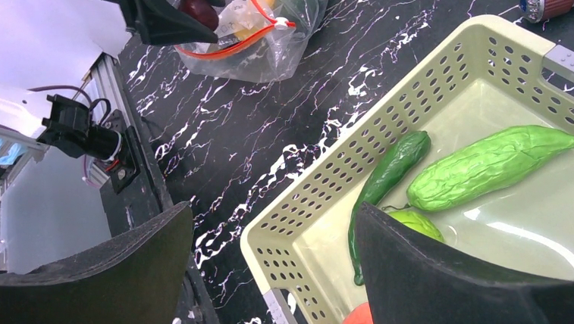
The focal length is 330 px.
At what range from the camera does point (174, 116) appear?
1.932 ft

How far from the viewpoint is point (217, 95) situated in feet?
1.774

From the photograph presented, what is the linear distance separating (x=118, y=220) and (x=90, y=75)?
1.525ft

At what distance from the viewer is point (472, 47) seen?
28.8cm

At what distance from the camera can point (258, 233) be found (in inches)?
13.13

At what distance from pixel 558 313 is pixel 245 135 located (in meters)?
0.449

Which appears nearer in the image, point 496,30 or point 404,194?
point 496,30

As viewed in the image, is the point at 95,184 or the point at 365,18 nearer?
the point at 365,18

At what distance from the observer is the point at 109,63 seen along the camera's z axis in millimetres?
793

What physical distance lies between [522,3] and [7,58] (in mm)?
955

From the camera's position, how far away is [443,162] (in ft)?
0.936

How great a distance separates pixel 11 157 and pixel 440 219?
100.1 centimetres

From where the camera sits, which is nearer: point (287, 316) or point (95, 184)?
point (287, 316)

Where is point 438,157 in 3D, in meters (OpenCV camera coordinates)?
(0.149, -0.005, 0.327)

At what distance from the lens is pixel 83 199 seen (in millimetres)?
674

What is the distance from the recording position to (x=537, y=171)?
281mm

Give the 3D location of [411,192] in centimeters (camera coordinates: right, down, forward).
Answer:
(11.0, 2.7, 29.5)

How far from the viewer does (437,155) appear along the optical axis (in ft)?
1.076

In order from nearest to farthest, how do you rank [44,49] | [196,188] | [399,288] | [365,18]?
[399,288] → [365,18] → [196,188] → [44,49]

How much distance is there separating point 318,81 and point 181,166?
0.863 ft

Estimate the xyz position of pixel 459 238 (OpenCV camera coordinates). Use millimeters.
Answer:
(155, 68, 297)

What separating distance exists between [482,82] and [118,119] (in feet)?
2.147

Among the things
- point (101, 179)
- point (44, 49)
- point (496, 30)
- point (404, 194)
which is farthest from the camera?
point (44, 49)
